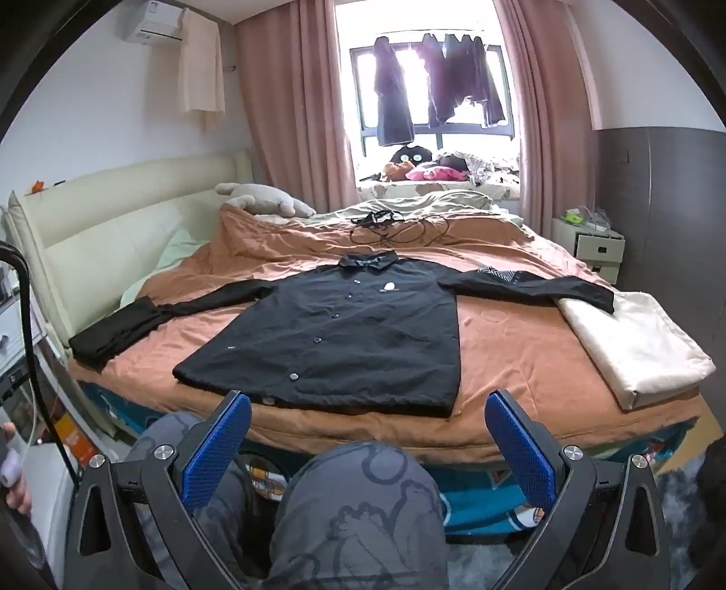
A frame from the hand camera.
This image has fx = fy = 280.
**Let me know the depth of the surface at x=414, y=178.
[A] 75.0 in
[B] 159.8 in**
A

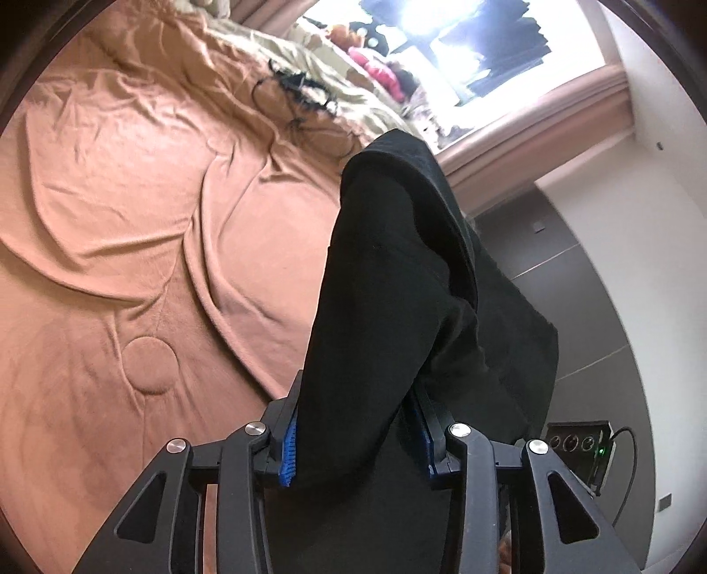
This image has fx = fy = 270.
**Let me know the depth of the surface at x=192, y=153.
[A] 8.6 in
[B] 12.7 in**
B

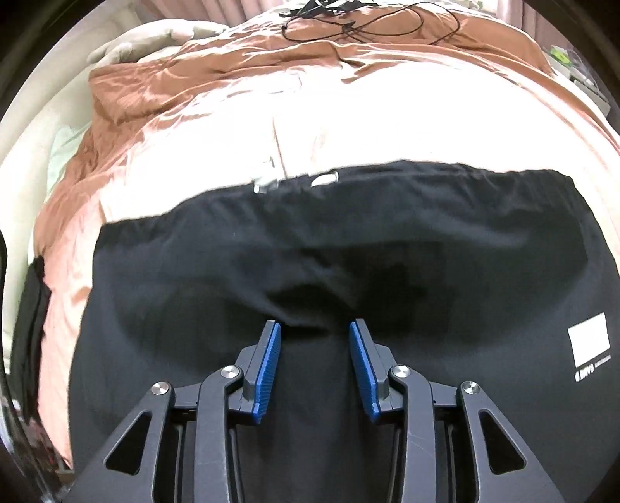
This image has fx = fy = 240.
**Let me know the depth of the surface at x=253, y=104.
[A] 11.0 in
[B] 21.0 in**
A

